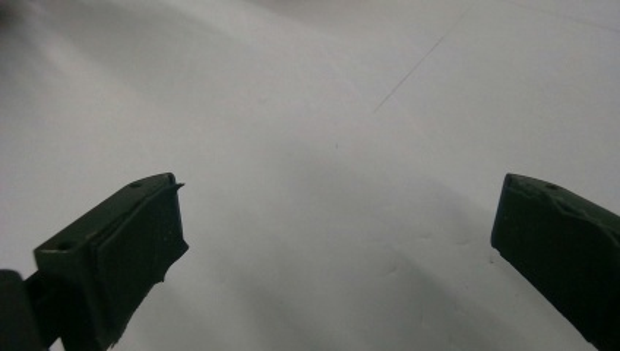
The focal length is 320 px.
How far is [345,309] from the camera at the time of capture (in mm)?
111

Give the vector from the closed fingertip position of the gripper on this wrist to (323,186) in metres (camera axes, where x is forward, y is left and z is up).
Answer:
(0.026, 0.003, 0.002)

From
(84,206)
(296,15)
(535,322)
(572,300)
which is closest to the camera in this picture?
(572,300)

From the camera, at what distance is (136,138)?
0.161m

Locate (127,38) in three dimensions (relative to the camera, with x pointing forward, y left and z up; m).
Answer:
(0.210, 0.121, 0.091)

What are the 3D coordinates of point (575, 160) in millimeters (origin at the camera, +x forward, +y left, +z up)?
(138, -116, 7)

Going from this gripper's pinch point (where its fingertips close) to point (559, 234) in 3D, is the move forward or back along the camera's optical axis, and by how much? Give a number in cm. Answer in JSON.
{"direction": "back", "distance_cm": 4.3}

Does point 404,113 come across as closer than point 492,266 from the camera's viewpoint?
No

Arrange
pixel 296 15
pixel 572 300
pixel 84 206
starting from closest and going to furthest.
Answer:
1. pixel 572 300
2. pixel 84 206
3. pixel 296 15

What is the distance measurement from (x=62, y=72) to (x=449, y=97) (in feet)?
0.750

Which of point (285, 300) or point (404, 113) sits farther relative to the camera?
point (404, 113)

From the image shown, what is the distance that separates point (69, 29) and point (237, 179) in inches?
7.35

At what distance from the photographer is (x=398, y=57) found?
18.3 cm

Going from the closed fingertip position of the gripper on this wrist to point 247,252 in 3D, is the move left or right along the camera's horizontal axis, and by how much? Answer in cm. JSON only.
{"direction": "left", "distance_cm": 3.3}

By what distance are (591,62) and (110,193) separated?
10.00 inches

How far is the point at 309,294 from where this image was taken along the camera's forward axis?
0.114 metres

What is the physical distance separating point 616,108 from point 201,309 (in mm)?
206

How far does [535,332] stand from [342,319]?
6.3 centimetres

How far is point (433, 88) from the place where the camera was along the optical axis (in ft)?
0.551

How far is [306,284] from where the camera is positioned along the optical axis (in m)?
0.116

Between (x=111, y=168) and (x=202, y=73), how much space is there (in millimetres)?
74

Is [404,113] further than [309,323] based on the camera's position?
Yes

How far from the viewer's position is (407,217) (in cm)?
12.8

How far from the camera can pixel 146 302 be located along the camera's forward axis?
0.381ft

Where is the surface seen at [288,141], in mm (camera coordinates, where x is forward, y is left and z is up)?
(154, 10, 16)

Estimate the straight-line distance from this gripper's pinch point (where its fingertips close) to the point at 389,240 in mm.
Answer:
31

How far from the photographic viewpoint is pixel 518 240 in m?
0.080
